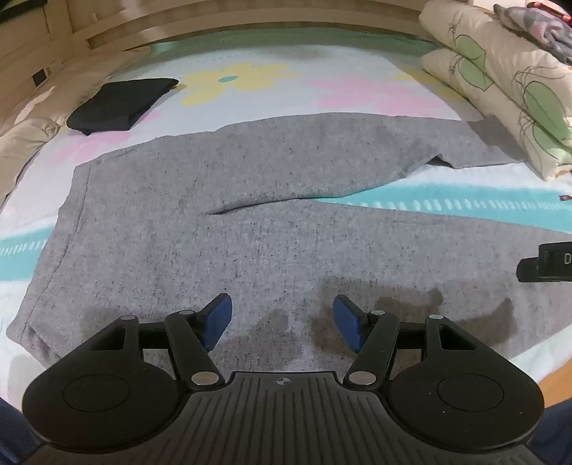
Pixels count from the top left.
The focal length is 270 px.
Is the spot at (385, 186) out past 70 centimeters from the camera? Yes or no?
No
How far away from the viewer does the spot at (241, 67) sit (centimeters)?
Looks like 60.0 centimeters.
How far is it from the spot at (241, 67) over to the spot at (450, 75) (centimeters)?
Approximately 56.6 centimeters.
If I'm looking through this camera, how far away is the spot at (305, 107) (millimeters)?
Roughly 435 millimeters from the viewpoint.
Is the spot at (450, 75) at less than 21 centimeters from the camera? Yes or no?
No
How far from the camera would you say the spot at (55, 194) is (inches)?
Roughly 13.5 inches.
